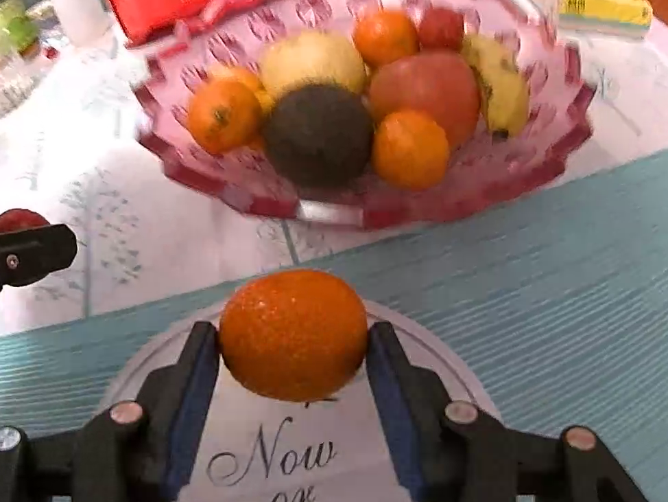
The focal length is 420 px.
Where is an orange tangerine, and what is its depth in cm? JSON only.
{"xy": [293, 333], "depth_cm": 10.4}
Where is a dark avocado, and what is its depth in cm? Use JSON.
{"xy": [318, 134], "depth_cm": 19.0}
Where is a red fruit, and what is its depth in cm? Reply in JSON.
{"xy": [15, 221], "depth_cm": 15.0}
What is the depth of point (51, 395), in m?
0.19
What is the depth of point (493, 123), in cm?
20.8
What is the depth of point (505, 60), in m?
0.22
